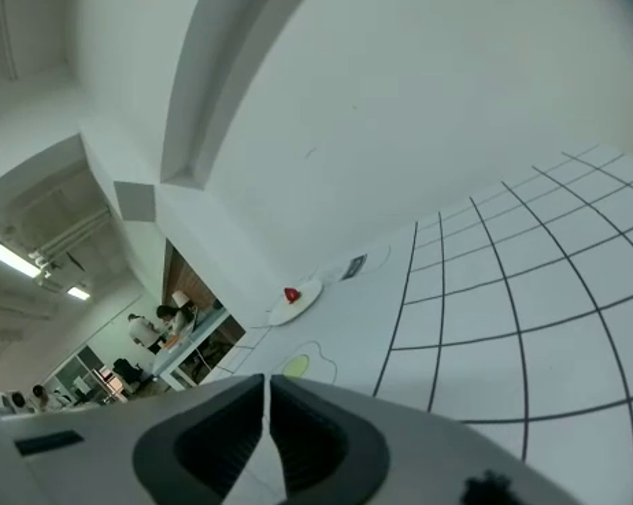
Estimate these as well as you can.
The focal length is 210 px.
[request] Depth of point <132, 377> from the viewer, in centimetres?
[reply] 319.5 centimetres
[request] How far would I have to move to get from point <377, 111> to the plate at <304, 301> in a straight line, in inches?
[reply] 18.2 inches
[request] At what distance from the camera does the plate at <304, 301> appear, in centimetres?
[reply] 44.8 centimetres
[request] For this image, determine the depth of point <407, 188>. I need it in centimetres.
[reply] 50.4 centimetres
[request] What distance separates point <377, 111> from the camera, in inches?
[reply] 17.2 inches
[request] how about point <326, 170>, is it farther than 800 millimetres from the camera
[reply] no
